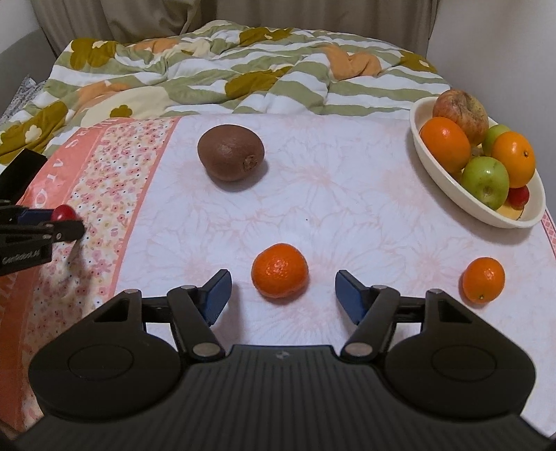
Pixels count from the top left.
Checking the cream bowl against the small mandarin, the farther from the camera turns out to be the cream bowl.
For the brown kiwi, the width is 52 mm.
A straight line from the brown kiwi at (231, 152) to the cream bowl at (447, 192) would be 194 mm long.
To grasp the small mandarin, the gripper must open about 35 mm.
